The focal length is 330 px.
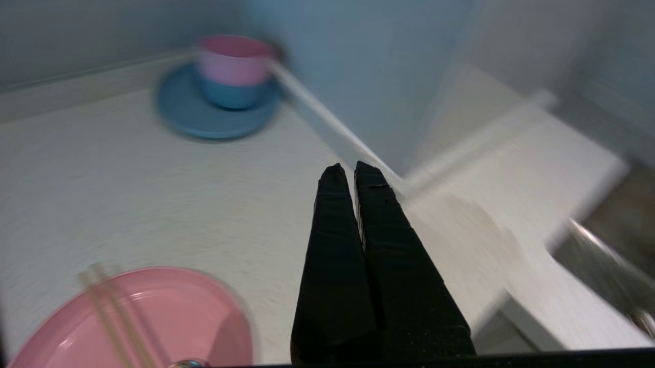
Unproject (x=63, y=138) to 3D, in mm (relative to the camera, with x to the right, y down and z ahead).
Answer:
(-393, -75, 486)

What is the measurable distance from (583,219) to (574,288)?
0.146m

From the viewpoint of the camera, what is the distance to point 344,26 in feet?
1.439

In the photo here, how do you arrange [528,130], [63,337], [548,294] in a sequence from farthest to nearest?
1. [528,130]
2. [548,294]
3. [63,337]

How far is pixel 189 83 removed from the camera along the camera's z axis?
22.83 inches

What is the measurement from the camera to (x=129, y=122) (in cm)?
52.9

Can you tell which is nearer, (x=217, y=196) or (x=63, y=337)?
(x=63, y=337)

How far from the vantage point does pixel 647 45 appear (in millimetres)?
691

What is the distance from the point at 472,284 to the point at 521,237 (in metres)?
0.129

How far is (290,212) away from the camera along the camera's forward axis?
0.456 meters

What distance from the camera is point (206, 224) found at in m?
0.425

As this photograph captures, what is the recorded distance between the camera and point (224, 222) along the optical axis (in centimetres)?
43.1

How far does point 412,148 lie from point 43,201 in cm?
47.1

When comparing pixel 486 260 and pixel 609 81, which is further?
pixel 609 81

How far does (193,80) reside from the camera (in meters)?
0.588

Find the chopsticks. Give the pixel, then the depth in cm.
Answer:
(128,319), 32.4 cm

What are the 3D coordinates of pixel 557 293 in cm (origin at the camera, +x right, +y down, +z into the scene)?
(30.3, 13.8, 43.3)

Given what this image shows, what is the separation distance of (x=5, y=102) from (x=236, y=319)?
1.578 feet

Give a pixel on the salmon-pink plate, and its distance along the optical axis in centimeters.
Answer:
(169,322), 33.2 centimeters
